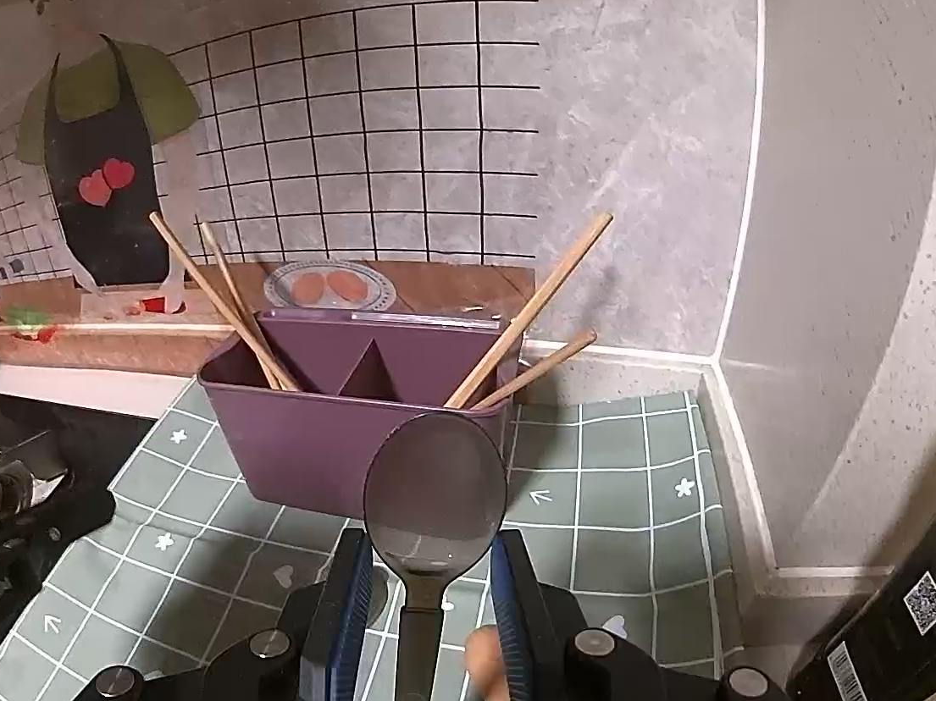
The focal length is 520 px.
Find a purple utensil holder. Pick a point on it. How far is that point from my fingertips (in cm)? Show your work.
Where the fingertips would meet: pixel (436, 553), depth ≈ 12.9 cm
Purple utensil holder: pixel (366, 372), depth ≈ 32.6 cm
Forward = object depth - fingertip depth = 32.6 - 12.9 = 19.7 cm
Right of the fingertips ≈ -4.3 cm
Down from the fingertips ≈ -6.0 cm
Straight-line distance = sqrt(forward^2 + right^2 + down^2) = sqrt(19.7^2 + (-4.3)^2 + (-6.0)^2) = 21.0 cm
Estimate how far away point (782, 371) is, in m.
0.24
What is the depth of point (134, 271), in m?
0.45
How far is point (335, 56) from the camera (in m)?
0.29
